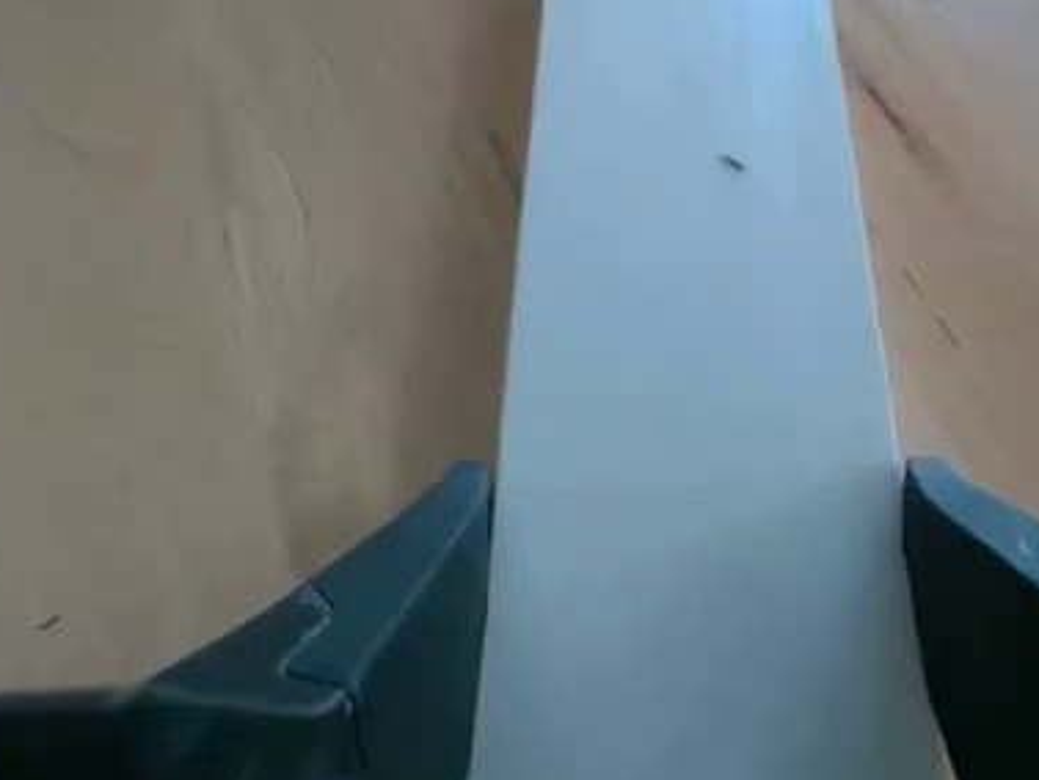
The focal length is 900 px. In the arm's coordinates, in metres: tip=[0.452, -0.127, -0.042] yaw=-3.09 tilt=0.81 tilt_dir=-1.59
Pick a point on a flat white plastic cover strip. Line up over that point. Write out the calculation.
Flat white plastic cover strip: pixel (690, 334)
Where the gripper would land: (710, 515)
Error right in the picture ≈ -0.003 m
Error up in the picture ≈ 0.022 m
Picture right, in the arm's axes = (cos(yaw), sin(yaw)) = (cos(-3.09), sin(-3.09)) = (-0.999, -0.052)
Picture up, in the arm's axes = (-sin(yaw), cos(yaw)) = (0.052, -0.999)
Move = error right * picture right + error up * picture up = -0.003 * (-0.999, -0.052) + 0.022 * (0.052, -0.999) = (0.004, -0.022) m
Goal = tip + move = (0.452, -0.127) + (0.004, -0.022) = (0.456, -0.149) m
Distance to move = sqrt(0.004^2 + (-0.022)^2) = 0.022 m
Lined up already (within 0.02 m)? 0.022 >= 0.02, so no
